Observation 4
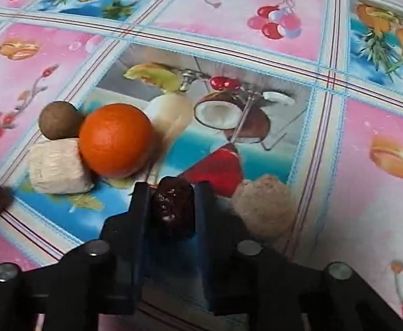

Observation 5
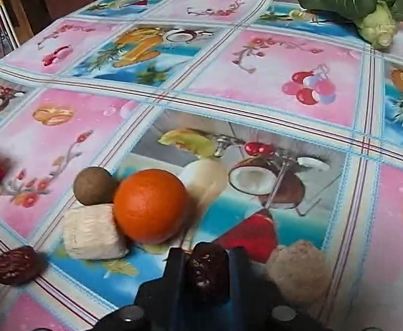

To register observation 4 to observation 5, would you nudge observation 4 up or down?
down
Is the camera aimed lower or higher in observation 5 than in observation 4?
higher
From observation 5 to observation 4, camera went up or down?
down
